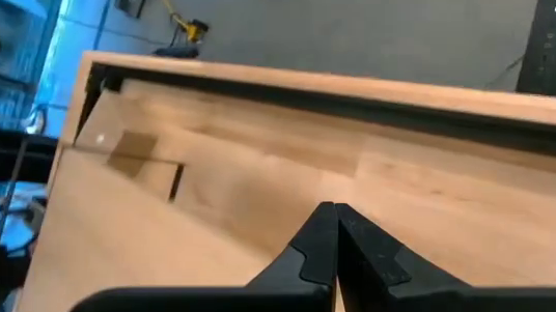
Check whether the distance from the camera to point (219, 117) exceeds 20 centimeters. Yep.
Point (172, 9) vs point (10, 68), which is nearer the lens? point (172, 9)
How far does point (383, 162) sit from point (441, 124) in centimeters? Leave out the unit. 6.0
